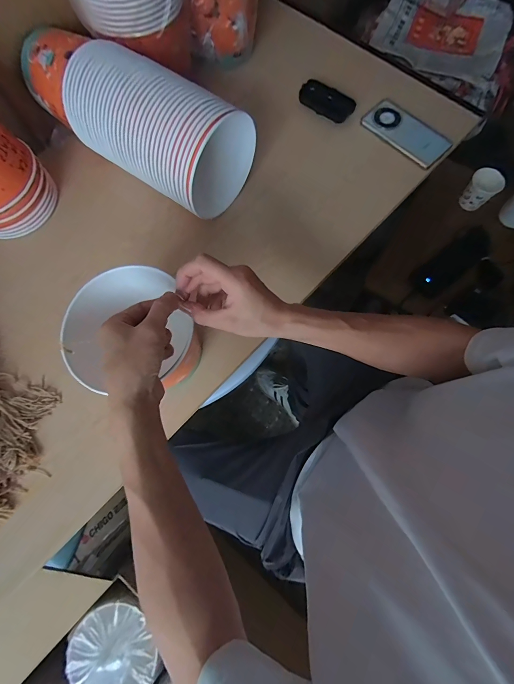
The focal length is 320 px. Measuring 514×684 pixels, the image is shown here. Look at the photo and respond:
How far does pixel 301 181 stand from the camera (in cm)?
60.5

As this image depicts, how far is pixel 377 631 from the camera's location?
205 millimetres

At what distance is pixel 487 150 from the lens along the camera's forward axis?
1.271 meters

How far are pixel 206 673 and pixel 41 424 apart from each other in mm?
408

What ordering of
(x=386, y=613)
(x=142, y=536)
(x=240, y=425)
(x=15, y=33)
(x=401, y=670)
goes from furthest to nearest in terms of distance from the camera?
(x=240, y=425) > (x=15, y=33) > (x=142, y=536) > (x=386, y=613) > (x=401, y=670)

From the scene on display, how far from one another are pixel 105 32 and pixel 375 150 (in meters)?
0.505

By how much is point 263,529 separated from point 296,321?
36.9 centimetres

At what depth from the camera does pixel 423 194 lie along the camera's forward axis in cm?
74.4

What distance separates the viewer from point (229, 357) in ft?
1.650

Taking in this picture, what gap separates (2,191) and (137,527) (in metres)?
0.555

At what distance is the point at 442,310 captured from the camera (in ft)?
2.380

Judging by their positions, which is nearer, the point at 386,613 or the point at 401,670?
the point at 401,670

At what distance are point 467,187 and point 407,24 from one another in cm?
55.2

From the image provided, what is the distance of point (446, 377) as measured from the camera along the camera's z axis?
1.285ft

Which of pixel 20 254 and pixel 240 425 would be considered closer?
pixel 20 254

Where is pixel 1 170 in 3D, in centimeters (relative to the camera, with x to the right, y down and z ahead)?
(-39.9, -26.8, 49.7)

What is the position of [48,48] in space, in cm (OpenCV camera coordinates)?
(-33.1, -46.6, 50.5)

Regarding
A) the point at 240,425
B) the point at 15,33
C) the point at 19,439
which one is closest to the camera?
the point at 19,439

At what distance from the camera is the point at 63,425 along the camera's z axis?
0.497m

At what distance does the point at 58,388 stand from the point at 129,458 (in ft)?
1.014

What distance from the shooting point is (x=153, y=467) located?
0.289m

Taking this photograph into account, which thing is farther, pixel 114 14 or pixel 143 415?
pixel 114 14

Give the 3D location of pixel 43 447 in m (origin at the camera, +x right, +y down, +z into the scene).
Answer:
(-0.326, 0.161, 0.485)
